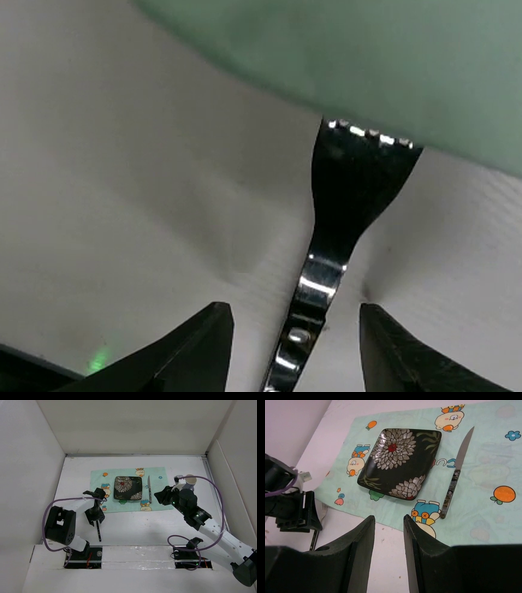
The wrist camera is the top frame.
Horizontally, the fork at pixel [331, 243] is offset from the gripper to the right.
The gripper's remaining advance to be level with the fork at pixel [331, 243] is 0.7 centimetres.
